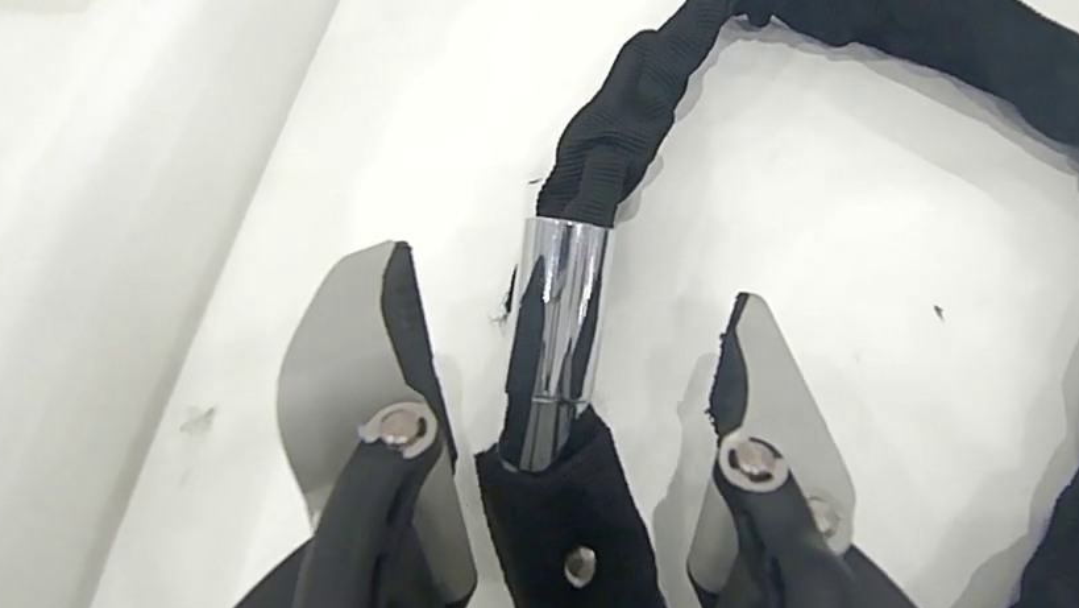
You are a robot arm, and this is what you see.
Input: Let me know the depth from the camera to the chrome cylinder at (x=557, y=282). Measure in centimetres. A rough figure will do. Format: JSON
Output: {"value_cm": 12}
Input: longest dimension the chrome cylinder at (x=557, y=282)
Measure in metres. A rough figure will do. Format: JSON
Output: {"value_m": 0.05}
